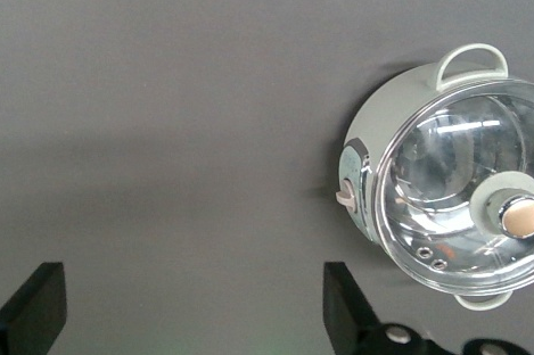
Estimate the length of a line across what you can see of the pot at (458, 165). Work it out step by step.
True size ≈ 23.5 cm
Edges: (404, 270), (533, 83)
Size in pixels = √((533 - 404)² + (270 - 83)²) = 227 px
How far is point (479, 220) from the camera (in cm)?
43.8
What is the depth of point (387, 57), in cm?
55.0
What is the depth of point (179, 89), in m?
0.564
